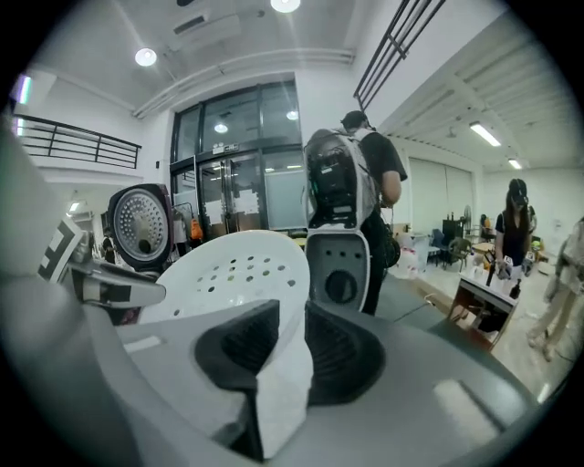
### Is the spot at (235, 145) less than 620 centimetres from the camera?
Yes

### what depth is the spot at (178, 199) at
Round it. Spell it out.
Two hundred ninety-two centimetres

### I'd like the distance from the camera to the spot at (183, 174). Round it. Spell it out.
Two hundred eighty-three centimetres

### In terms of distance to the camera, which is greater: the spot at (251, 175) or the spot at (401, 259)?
The spot at (251, 175)

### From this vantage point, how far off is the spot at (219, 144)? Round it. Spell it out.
Two hundred fifty-seven centimetres

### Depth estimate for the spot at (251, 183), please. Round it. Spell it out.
Two hundred eighty-two centimetres

